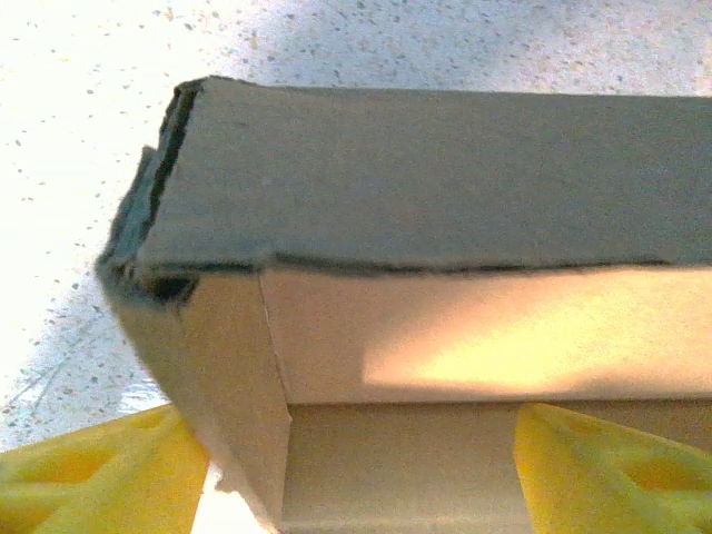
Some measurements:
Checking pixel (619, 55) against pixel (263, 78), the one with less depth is pixel (263, 78).
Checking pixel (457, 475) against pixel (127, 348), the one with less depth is pixel (457, 475).
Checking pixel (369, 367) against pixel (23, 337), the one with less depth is pixel (369, 367).
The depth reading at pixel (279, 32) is 223 millimetres.
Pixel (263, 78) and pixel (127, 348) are 163 millimetres apart.
